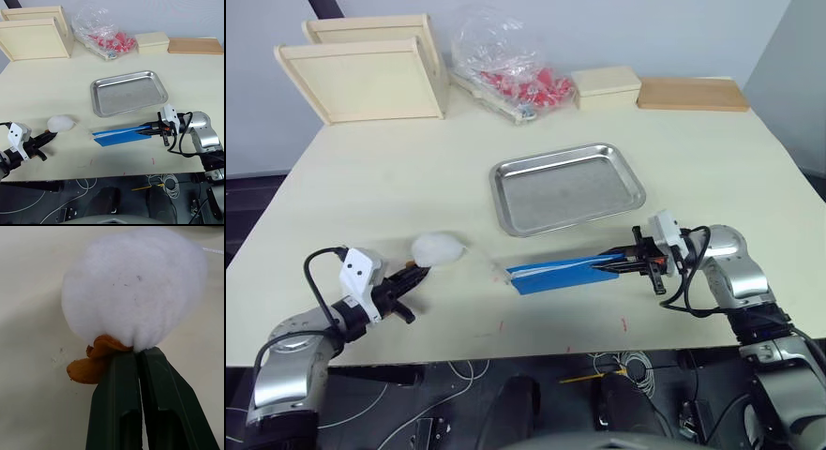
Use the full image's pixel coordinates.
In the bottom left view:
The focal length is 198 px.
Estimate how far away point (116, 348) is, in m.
0.078
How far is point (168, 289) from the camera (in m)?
0.085
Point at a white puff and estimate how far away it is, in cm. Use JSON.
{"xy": [133, 290], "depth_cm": 8.1}
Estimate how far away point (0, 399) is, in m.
0.100
